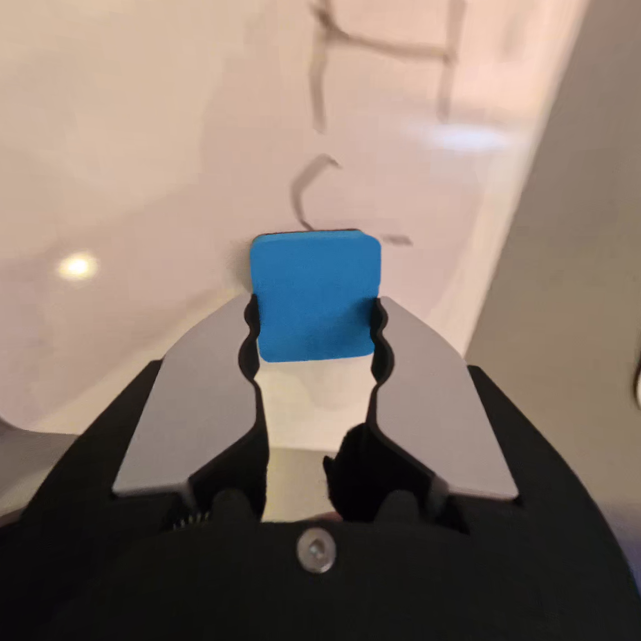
What's the length of the vector from the spot at pixel column 631, row 329 to the spot at pixel column 405, row 163, in centimeters? Answer in JSON. -> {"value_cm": 15.1}
camera to the spot at pixel column 462, row 400 distance pls
Give it in centimeters. Answer in JSON. -> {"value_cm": 8.1}
Determine whether the spot at pixel column 471, row 363 is located at a distance greater than 24 cm from the camera. Answer in JSON. -> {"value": false}
